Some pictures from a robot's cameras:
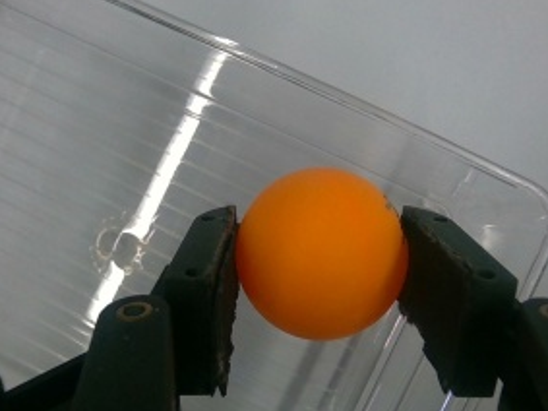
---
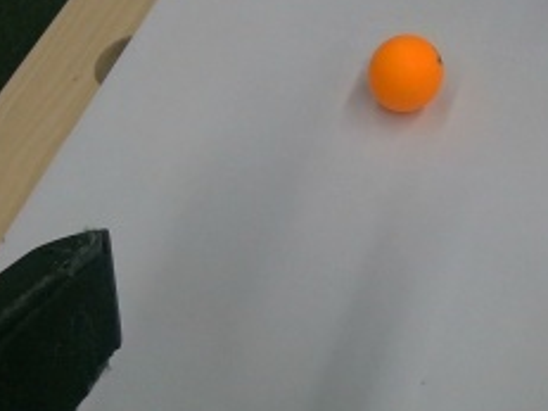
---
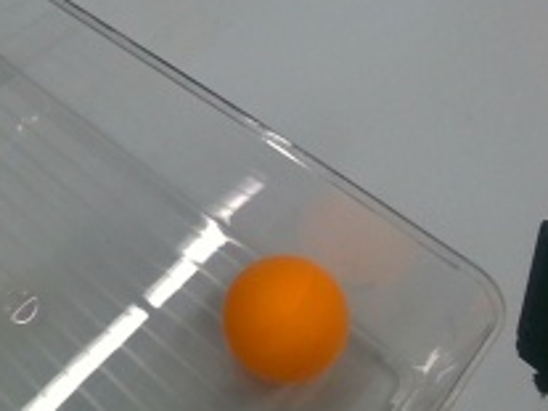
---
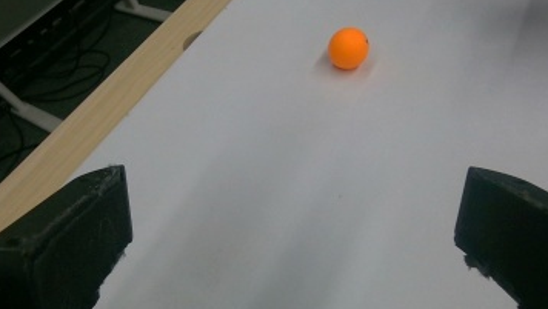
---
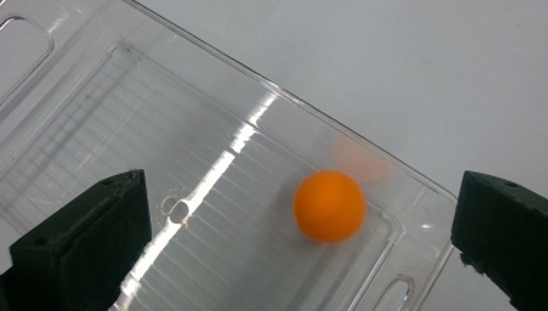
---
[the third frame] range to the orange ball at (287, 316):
0.17 m
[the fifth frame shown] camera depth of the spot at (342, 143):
0.21 m
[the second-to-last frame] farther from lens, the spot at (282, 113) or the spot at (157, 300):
The spot at (282, 113)
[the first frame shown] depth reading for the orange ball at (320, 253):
0.08 m
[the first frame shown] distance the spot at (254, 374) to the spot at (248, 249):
0.12 m
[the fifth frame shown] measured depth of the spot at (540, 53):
0.22 m
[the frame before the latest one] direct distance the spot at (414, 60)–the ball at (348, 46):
0.08 m
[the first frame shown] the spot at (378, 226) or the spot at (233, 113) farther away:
The spot at (233, 113)
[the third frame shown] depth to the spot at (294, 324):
0.17 m
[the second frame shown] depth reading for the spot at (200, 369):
0.26 m
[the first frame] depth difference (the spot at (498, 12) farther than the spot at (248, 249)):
0.10 m
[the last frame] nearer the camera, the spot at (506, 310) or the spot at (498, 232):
The spot at (498, 232)
